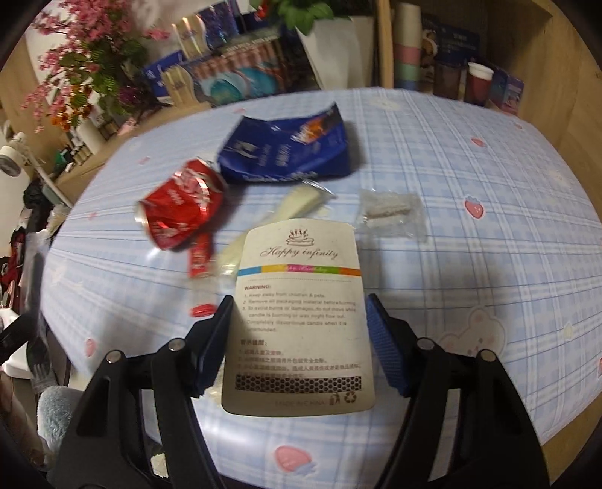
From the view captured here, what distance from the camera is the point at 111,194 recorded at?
351 millimetres

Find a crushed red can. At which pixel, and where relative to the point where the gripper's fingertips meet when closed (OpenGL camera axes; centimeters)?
[177, 203], offset (-13.6, 7.8, -9.5)

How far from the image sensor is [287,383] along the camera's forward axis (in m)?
0.083

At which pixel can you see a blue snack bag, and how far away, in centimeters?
(286, 151), 26.3 centimeters

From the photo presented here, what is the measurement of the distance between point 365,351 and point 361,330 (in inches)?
0.43

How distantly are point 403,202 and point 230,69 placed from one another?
1.560 ft

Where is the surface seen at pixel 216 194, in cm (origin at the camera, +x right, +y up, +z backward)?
(-8.5, 4.7, -21.9)

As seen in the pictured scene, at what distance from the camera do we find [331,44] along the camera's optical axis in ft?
1.099

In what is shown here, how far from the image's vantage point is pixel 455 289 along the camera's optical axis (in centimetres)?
15.4

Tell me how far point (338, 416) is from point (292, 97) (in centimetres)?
50.3

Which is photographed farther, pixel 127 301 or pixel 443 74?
pixel 443 74

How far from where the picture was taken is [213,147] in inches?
13.44

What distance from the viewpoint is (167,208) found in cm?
21.5

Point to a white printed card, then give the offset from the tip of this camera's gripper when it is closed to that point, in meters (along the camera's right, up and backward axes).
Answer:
(301, 312), offset (-0.001, 0.003, 0.024)

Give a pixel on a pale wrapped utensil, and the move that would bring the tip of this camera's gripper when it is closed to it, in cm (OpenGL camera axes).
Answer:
[297,201], offset (-0.4, 7.3, -8.3)

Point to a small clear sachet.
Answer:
(391, 211)

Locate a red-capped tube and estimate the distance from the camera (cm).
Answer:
(199, 278), 19.4 cm

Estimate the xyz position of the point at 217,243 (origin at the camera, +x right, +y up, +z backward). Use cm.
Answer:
(-8.3, -0.2, -21.9)

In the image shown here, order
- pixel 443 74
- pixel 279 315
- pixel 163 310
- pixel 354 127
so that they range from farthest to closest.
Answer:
pixel 443 74 → pixel 354 127 → pixel 163 310 → pixel 279 315

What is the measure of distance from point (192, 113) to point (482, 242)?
2.495 feet

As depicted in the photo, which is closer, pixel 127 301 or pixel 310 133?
pixel 127 301

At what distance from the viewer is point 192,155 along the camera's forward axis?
34.1 cm

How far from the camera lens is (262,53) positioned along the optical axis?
0.365 m
